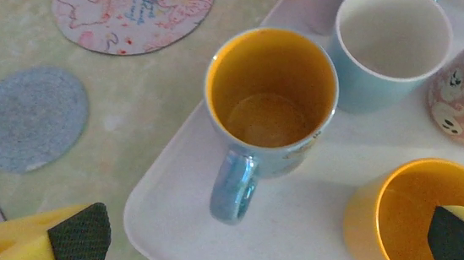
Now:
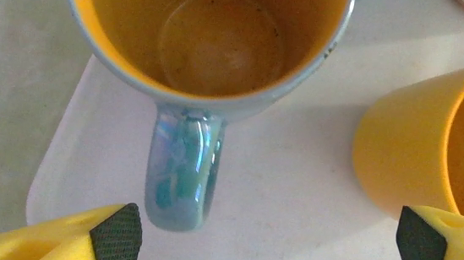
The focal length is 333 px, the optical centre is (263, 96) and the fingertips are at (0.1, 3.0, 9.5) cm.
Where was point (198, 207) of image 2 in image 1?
[235, 208]
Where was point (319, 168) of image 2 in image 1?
[318, 225]
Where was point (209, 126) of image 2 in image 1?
[252, 162]
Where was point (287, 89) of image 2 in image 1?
[296, 148]
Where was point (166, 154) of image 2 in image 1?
[228, 170]
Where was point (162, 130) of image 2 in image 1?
[229, 159]
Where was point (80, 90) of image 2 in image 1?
[176, 137]
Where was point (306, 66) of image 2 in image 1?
[307, 137]
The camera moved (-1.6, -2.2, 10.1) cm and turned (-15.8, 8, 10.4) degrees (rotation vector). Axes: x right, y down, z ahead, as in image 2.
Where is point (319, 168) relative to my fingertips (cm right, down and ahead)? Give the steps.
In image 1: (318, 225)
Lens distortion: small
Without the rotation = (318, 225) rotated by (15.8, -8, -10.4) degrees = (282, 120)
Disparity in y = 120 - 168 = -48 px
Pixels from centre = 120 - 96 = 24 px
Depth = (focal length * move down - pixels from centre * move ahead) / disparity = (333 * (-2.2) - 24 * 10.1) / (-48) = (-732.6 - 242.4) / (-48) = -975 / (-48) = 20.3 cm
Right of the camera = (x - centre x) * depth / focal length = (319 - 263) * 20.3 / 333 = 3.4 cm
Down from the camera = (y - centre y) * depth / focal length = (168 - 96) * 20.3 / 333 = 4.4 cm
From the fingertips = (right, down, depth) - fingertips = (3.4, 4.4, 20.3) - (0.1, 3.0, 9.5) = (3.3, 1.4, 10.8) cm
Would closing now pinch that exact spot? no
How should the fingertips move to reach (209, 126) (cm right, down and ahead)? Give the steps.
In image 1: (252, 162)
Lens distortion: small
Without the rotation = (252, 162) rotated by (15.8, -8, -10.4) degrees = (209, 75)
Disparity in y = 75 - 126 = -51 px
Pixels from centre = 75 - 96 = -21 px
Depth = (focal length * move down - pixels from centre * move ahead) / disparity = (333 * (-2.2) - (-21) * 10.1) / (-51) = (-732.6 - (-212.1)) / (-51) = -520.5 / (-51) = 10.2 cm
Right of the camera = (x - centre x) * depth / focal length = (209 - 263) * 10.2 / 333 = -1.7 cm
Down from the camera = (y - centre y) * depth / focal length = (126 - 96) * 10.2 / 333 = 0.9 cm
From the fingertips = (right, down, depth) - fingertips = (-1.7, 0.9, 10.2) - (0.1, 3.0, 9.5) = (-1.8, -2.1, 0.7) cm
Would closing now pinch that exact spot? no
